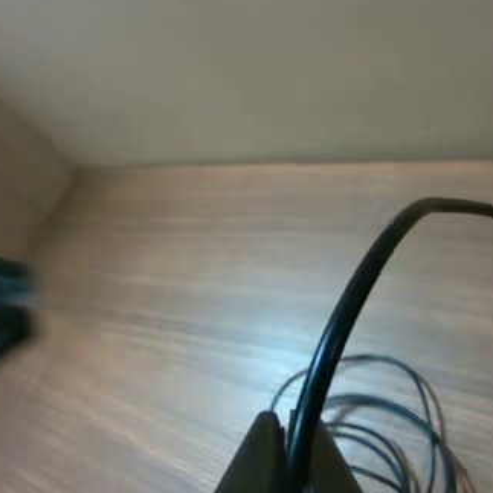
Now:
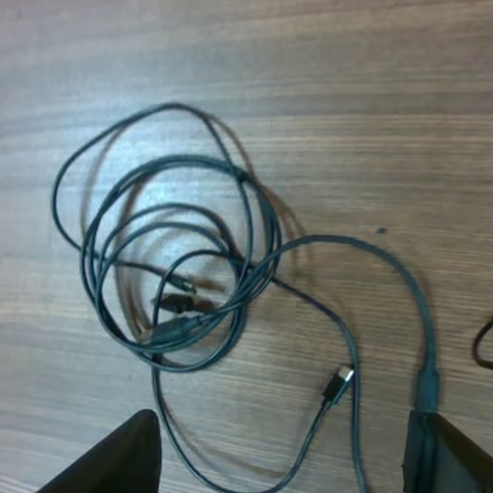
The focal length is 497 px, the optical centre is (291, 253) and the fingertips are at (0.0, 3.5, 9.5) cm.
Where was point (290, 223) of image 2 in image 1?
[466, 484]
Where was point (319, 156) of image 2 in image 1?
out of view
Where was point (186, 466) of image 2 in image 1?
out of view
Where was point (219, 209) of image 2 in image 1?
[407, 454]
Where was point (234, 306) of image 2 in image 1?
out of view
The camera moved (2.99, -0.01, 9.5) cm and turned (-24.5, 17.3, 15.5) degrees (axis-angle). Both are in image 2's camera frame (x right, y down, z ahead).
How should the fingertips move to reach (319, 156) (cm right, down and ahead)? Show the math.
In image 1: out of view, so can't triangulate
Estimated depth ≈ 30.8 cm
Right of the camera = (x - centre x) · depth / focal length = (319 - 291) · 30.8 / 497 = 1.7 cm
Down from the camera = (y - centre y) · depth / focal length = (156 - 253) · 30.8 / 497 = -6.0 cm
From the fingertips = (right, down, depth) - fingertips = (1.7, -6.0, 30.8) - (0.0, 3.5, 9.5) = (1.7, -9.5, 21.3) cm
Between the fingers? no
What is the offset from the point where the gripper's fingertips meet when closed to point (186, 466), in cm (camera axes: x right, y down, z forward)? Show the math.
In image 1: out of view, so can't triangulate
Estimated depth ≈ 32.9 cm
Right of the camera = (x - centre x) · depth / focal length = (186 - 291) · 32.9 / 497 = -7.0 cm
Down from the camera = (y - centre y) · depth / focal length = (466 - 253) · 32.9 / 497 = 14.1 cm
From the fingertips = (right, down, depth) - fingertips = (-7.0, 14.1, 32.9) - (0.0, 3.5, 9.5) = (-7.0, 10.6, 23.4) cm
Between the fingers? no
